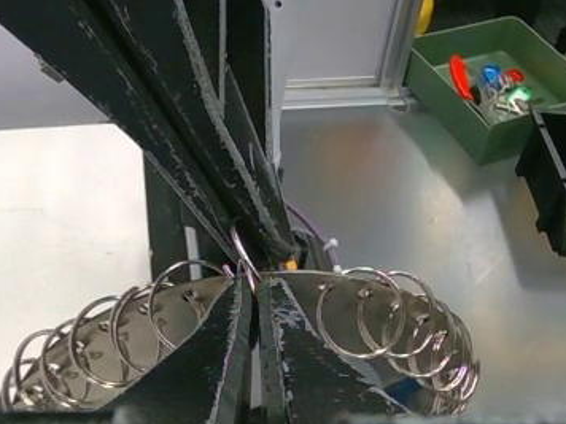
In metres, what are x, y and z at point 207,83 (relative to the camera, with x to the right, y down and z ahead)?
(-0.017, -0.029, 0.156)

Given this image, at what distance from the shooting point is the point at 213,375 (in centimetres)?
9.0

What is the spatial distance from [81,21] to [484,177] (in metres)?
0.734

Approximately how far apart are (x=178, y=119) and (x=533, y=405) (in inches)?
22.09

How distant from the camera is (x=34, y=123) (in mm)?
873

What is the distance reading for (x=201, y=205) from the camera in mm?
160

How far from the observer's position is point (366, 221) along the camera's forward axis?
75.7 centimetres

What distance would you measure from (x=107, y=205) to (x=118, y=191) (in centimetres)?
2.4

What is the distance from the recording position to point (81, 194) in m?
0.739

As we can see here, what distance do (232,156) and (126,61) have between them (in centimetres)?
3.2

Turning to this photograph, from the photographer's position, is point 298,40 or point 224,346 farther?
point 298,40

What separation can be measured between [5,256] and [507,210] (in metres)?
0.544

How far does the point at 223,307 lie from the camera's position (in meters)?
0.123

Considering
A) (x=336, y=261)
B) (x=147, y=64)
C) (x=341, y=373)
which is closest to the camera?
(x=341, y=373)

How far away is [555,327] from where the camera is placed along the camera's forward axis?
0.683 m

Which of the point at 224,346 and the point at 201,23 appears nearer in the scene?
the point at 224,346

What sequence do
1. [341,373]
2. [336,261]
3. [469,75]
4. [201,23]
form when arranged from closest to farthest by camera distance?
1. [341,373]
2. [201,23]
3. [336,261]
4. [469,75]

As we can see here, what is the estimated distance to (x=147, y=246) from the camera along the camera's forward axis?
0.698 meters

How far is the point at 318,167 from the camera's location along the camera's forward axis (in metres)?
0.810

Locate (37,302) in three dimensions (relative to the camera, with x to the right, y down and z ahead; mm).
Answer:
(-230, 85, 639)

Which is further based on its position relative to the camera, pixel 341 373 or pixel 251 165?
pixel 251 165

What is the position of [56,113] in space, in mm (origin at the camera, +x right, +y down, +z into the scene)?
(-289, -125, 870)

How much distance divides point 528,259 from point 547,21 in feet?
6.670
